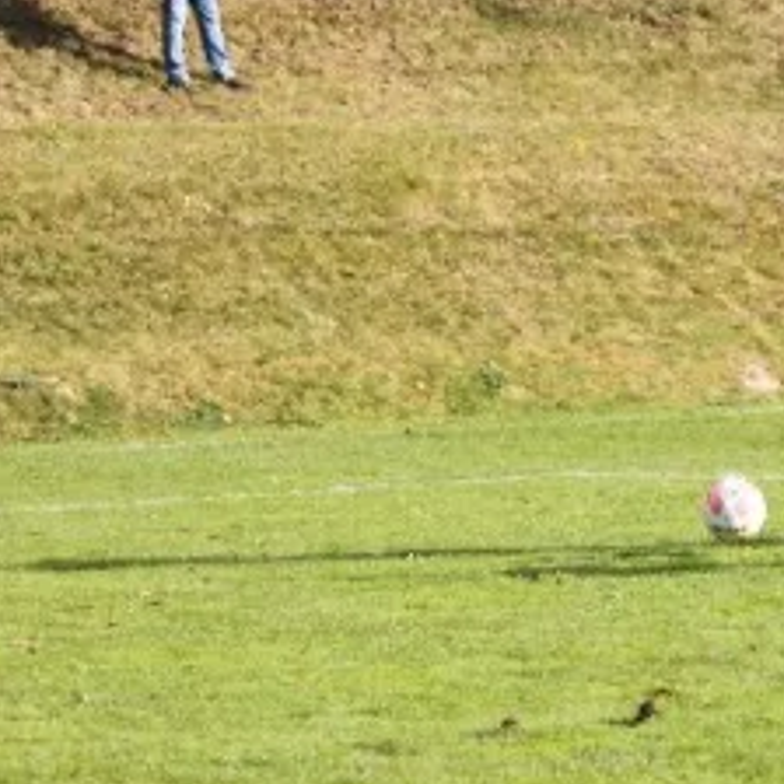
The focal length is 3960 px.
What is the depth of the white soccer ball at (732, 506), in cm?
1714.1
